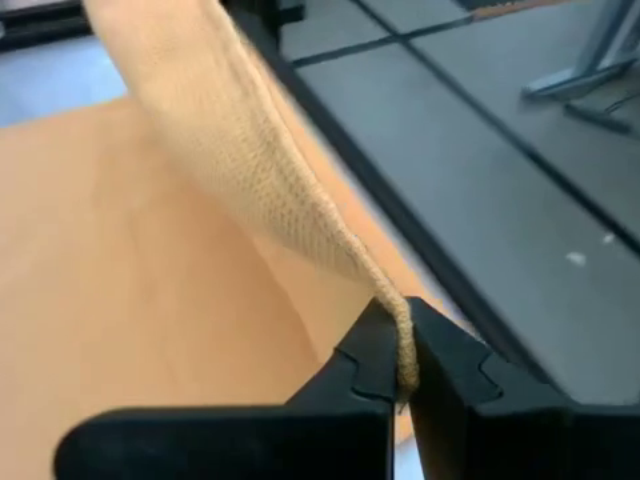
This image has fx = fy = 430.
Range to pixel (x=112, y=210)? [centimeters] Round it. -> Looks like 43 cm.
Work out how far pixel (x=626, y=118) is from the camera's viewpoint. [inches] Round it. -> Looks like 71 in.
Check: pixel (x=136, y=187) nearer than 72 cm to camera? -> Yes.
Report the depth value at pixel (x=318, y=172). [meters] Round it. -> I'd say 0.45 m.
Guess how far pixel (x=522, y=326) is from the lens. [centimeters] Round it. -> The camera is 125 cm from pixel (x=522, y=326).
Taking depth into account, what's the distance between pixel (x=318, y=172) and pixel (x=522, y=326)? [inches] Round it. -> Close to 41 in.
